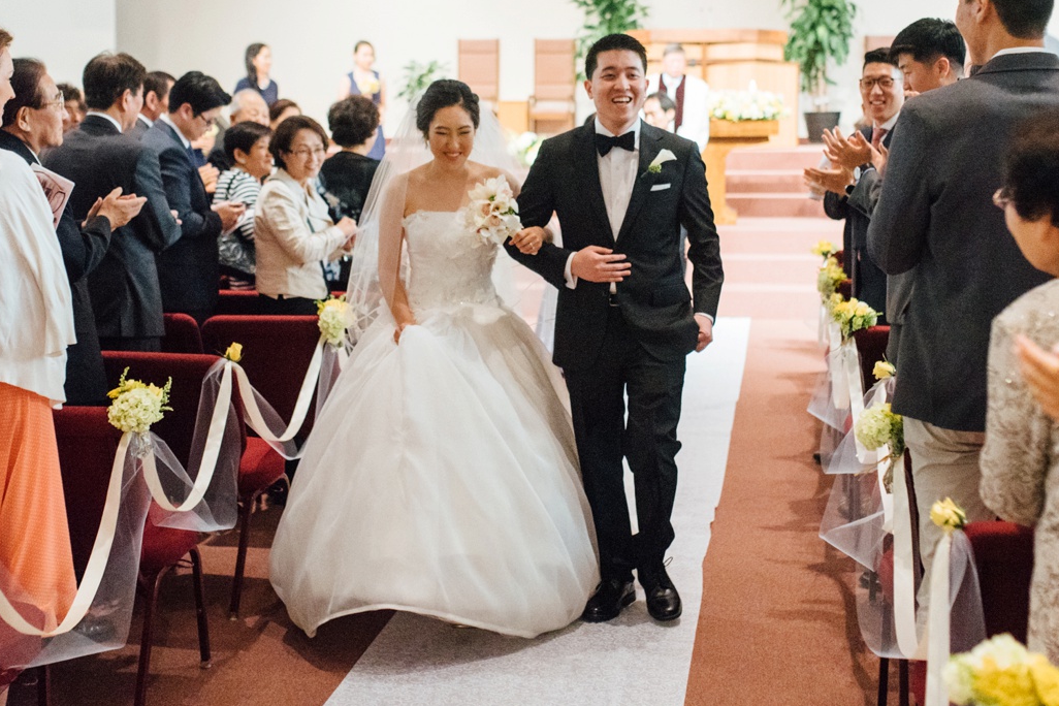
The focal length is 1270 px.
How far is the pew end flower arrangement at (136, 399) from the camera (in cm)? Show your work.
Edge pixels: (127, 367), (127, 432)
Actual span ≈ 15.6 cm
Span in pixels = 432 - 367 = 65 px
Distance = focal length · actual span / span in pixels = 1270 · 15.6 / 65 = 304.8 cm
